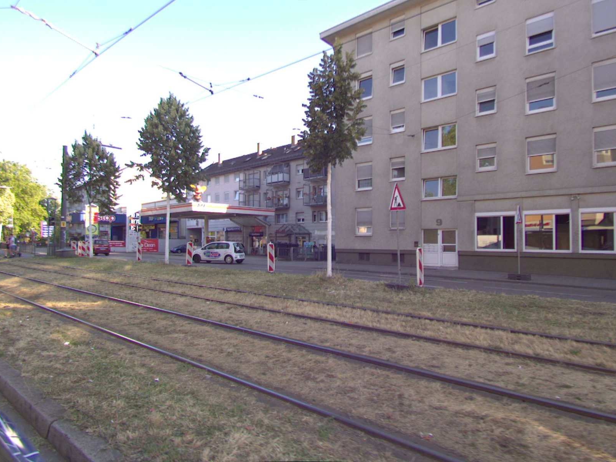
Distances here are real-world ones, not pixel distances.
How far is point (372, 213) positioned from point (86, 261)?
60.4 ft

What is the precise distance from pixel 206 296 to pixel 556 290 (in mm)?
11829

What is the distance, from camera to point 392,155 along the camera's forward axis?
22.1 meters

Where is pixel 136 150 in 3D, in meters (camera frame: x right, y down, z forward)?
(-8.20, -3.74, 18.32)

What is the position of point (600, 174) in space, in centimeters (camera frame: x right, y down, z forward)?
(1206, -227, 1596)

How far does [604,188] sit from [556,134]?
295cm

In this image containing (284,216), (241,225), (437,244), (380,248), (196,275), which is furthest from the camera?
(241,225)

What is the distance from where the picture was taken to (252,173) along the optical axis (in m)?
53.5

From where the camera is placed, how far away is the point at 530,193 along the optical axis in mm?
17577

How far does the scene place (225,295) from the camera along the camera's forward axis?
35.2ft

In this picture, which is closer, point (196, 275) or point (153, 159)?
point (196, 275)

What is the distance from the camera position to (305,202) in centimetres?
4636

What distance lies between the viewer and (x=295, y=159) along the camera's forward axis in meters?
47.2

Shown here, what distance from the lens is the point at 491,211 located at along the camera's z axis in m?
18.7

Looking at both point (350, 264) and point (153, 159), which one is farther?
point (350, 264)

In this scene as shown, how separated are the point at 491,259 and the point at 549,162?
23.7ft

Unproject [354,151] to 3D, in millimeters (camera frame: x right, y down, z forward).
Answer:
(1465, -2457, 12166)

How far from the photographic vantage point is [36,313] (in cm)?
772

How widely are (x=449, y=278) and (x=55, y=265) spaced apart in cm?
2302

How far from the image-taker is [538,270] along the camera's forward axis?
1739 centimetres

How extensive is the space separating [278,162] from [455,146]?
32.7 m

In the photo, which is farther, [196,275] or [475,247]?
[475,247]

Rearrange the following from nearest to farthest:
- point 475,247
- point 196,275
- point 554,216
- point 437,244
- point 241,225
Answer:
point 196,275 → point 554,216 → point 475,247 → point 437,244 → point 241,225
